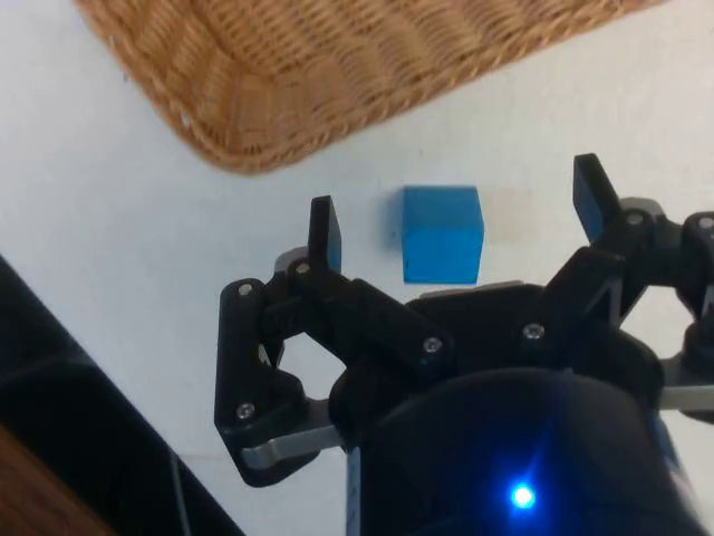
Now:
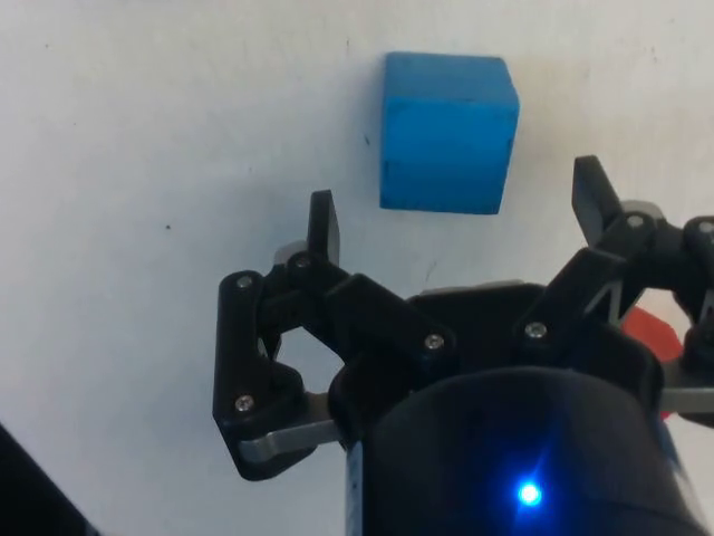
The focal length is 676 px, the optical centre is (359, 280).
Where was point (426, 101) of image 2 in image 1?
[429, 228]
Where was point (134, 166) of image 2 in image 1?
[242, 251]
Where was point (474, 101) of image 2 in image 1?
[457, 227]
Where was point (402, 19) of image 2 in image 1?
[413, 167]
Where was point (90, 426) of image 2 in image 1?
[201, 411]
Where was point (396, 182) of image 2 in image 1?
[412, 270]
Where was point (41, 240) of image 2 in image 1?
[178, 296]
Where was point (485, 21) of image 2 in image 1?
[465, 167]
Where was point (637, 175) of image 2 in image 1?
[568, 248]
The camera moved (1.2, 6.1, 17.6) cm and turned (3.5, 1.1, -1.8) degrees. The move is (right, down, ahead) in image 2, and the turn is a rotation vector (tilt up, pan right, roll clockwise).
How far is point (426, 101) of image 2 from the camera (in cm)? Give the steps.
Match in image 1: (429, 228)
Lens distortion: small
Without the rotation = (429, 228) rotated by (-3.5, -1.1, 1.8) degrees = (417, 271)
Parallax in y = 271 - 101 = 170 px
Pixels from centre = 271 - 280 = -9 px
Depth = (focal length * move down - pixels from centre * move ahead) / parallax = (676 * 6.1 - (-9) * 17.6) / 170 = (4123.6 - (-158.4)) / 170 = 4282 / 170 = 25.2 cm
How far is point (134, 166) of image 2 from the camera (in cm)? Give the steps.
Match in image 1: (242, 251)
Lens distortion: small
Without the rotation = (242, 251) rotated by (-3.5, -1.1, 1.8) degrees = (229, 288)
Parallax in y = 288 - 166 = 122 px
Pixels from centre = 288 - 280 = 8 px
Depth = (focal length * move down - pixels from centre * move ahead) / parallax = (676 * 6.1 - 8 * 17.6) / 122 = (4123.6 - 140.8) / 122 = 3982.8 / 122 = 32.6 cm
